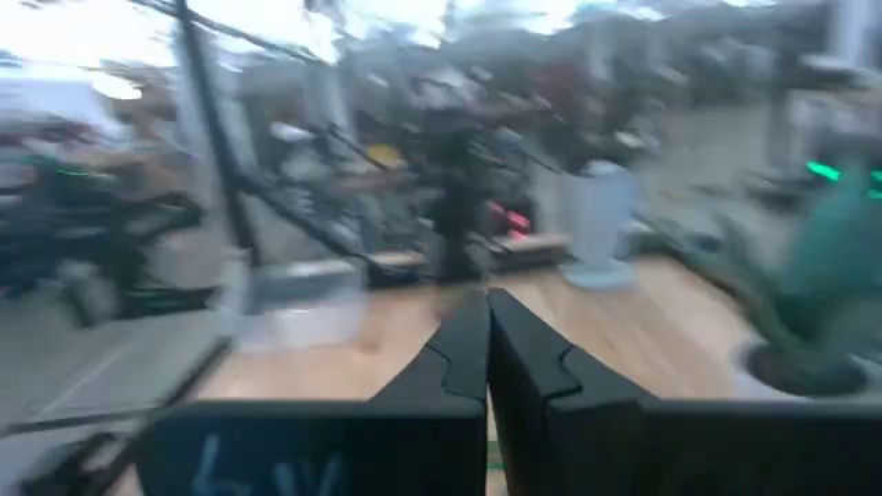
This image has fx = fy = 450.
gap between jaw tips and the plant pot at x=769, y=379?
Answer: 343 mm.
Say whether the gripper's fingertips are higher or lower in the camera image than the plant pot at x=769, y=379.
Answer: Higher.
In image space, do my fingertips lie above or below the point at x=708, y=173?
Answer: Below.
